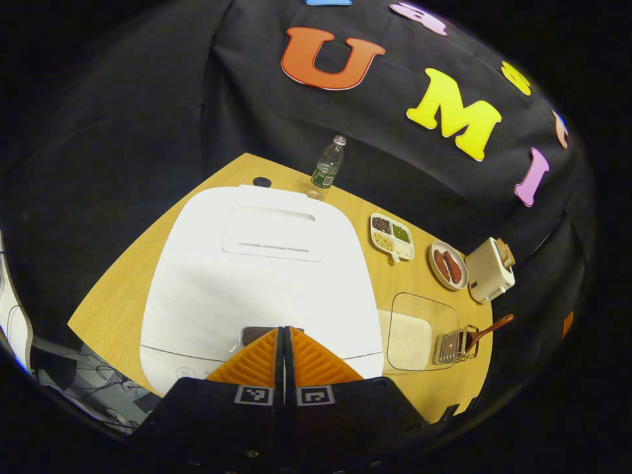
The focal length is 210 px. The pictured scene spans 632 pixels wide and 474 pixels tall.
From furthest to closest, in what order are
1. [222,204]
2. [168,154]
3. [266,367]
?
[168,154] > [222,204] > [266,367]

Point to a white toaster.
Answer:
(490, 270)

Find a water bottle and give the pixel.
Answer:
(328,166)

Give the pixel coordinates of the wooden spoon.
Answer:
(490, 329)

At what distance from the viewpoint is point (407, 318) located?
0.373 m

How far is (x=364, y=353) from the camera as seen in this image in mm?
155

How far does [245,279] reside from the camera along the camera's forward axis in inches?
6.55

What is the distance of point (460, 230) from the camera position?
740mm

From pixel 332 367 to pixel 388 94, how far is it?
0.724 m

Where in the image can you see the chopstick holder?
[454,345]

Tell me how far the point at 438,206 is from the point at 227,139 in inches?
33.08

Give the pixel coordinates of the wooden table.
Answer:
[114,309]

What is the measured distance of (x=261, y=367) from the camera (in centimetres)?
8.8

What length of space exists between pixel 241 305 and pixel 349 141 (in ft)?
2.099

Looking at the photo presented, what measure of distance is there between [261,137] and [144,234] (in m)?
0.521

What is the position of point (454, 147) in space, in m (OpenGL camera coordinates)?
(0.487, 0.342, -0.542)

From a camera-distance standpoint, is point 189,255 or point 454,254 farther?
point 454,254

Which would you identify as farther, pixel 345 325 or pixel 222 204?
pixel 222 204

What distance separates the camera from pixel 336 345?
153 mm

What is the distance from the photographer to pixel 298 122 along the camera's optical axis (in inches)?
22.95

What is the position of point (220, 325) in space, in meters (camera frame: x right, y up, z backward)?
(-0.071, -0.077, -0.134)

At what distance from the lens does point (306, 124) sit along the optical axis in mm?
586
